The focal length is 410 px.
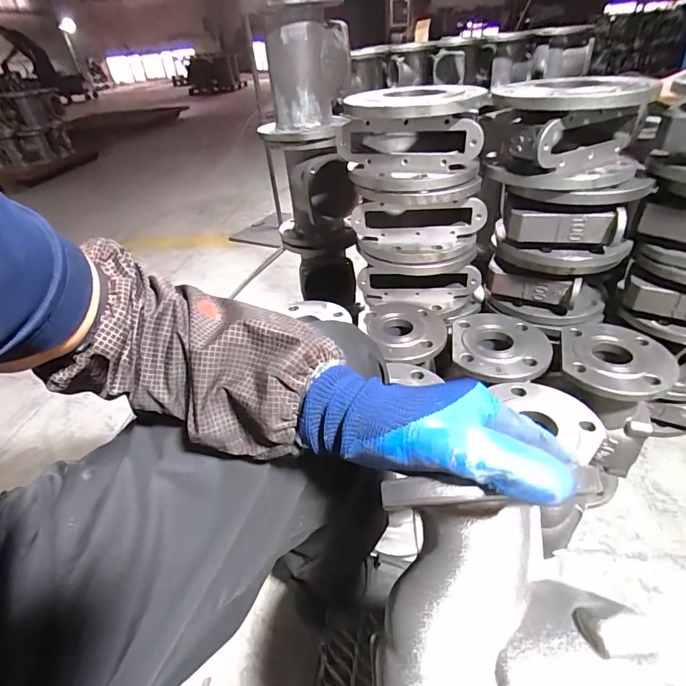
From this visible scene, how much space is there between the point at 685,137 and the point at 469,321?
36.6 cm

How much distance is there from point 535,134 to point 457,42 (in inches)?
58.58

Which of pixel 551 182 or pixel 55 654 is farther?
pixel 551 182

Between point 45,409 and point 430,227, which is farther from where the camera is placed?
point 45,409

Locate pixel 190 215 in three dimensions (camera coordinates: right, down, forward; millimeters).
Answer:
(-816, -684, 2188)

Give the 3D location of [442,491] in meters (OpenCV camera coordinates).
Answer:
(0.056, 0.083, 0.229)

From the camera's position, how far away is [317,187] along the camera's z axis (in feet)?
3.452

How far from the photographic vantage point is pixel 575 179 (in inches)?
21.48

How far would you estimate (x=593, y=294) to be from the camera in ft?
2.485

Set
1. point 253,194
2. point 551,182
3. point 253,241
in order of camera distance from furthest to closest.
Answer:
point 253,194 > point 253,241 > point 551,182

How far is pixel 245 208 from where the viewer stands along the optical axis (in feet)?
6.779

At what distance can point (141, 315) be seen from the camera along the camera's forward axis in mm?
284

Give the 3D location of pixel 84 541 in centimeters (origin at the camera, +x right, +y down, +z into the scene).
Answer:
(-17.9, 13.7, 28.3)

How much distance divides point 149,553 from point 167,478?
0.051 metres

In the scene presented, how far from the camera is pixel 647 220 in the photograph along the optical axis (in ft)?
1.993

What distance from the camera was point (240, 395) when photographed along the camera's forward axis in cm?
26.7

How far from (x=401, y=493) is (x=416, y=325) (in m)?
0.464

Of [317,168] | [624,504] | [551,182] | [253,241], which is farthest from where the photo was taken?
[253,241]

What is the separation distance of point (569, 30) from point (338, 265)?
125.8cm

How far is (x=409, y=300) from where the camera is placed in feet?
2.594

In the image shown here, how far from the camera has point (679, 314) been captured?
0.632 m

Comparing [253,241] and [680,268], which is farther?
[253,241]
